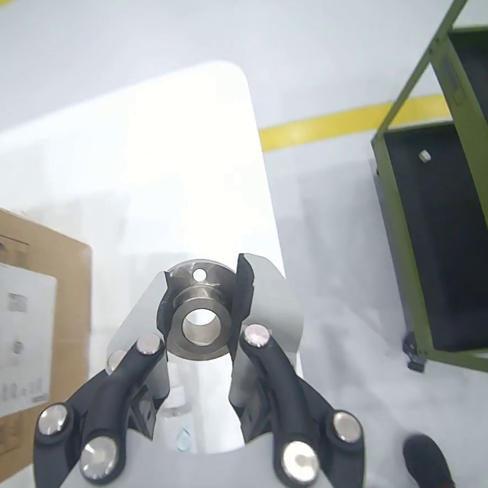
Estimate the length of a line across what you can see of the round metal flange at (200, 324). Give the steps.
Physical span ≈ 5.0 cm
Edges: (199, 360), (202, 259)
Span in pixels = √((202 - 199)² + (360 - 259)²) = 101 px
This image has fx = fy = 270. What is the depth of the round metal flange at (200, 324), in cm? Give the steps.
Distance = focal length × physical span / span in pixels = 270 × 5.0 / 101 = 13.4 cm
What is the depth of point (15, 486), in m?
0.329
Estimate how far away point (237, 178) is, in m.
0.321
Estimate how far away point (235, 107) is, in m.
0.334
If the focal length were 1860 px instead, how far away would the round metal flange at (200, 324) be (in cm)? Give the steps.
Distance = focal length × physical span / span in pixels = 1860 × 5.0 / 101 = 92.1 cm
